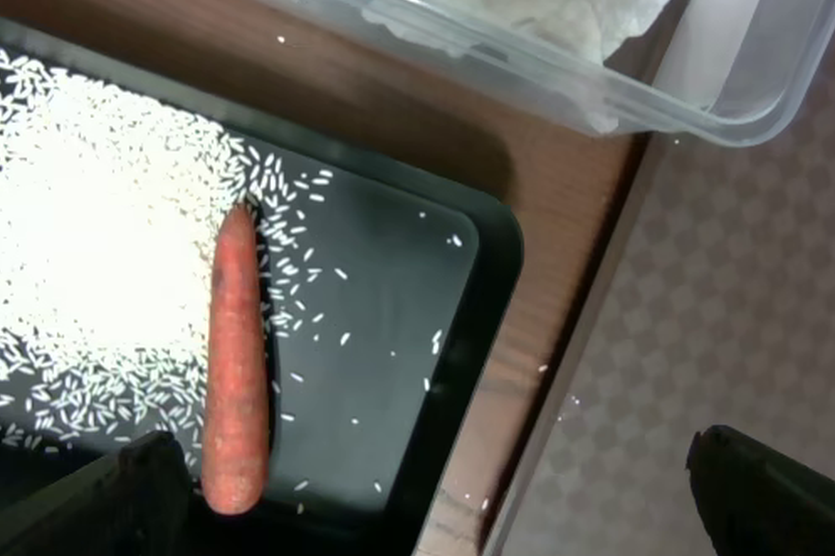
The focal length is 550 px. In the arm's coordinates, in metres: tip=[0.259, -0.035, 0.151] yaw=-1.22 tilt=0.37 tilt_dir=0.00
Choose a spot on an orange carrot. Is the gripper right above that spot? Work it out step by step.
Orange carrot: at (237, 402)
Going straight down, the gripper lands at: (386, 302)
Gap right in the picture ≈ -0.063 m
Gap up in the picture ≈ -0.039 m
Picture right, in the arm's axes = (cos(yaw), sin(yaw)) = (cos(-1.22), sin(-1.22)) = (0.344, -0.939)
Picture up, in the arm's axes = (-sin(yaw), cos(yaw)) = (0.939, 0.344)
Move = gap right × picture right + gap up × picture up = -0.063 × (0.344, -0.939) + (-0.039) × (0.939, 0.344) = (-0.058, 0.046) m
New position = tip + move = (0.259, -0.035) + (-0.058, 0.046) = (0.201, 0.011) m
Length of the move = √((-0.058)² + 0.046²) = 0.074 m
Lined up (within 0.02 m)? 0.074 ≥ 0.02, so no
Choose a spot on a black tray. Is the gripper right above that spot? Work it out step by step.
Black tray: at (424, 289)
Going straight down, the gripper lands at: (386, 302)
Gap right in the picture ≈ 0.017 m
Gap up in the picture ≈ 0.006 m
Picture right, in the arm's axes = (cos(yaw), sin(yaw)) = (cos(-1.22), sin(-1.22)) = (0.344, -0.939)
Picture up, in the arm's axes = (-sin(yaw), cos(yaw)) = (0.939, 0.344)
Move = gap right × picture right + gap up × picture up = 0.017 × (0.344, -0.939) + 0.006 × (0.939, 0.344) = (0.011, -0.014) m
New position = tip + move = (0.259, -0.035) + (0.011, -0.014) = (0.270, -0.049) m
Length of the move = √(0.011² + (-0.014)²) = 0.018 m
Lined up (within 0.02 m)? 0.018 < 0.02, so yes
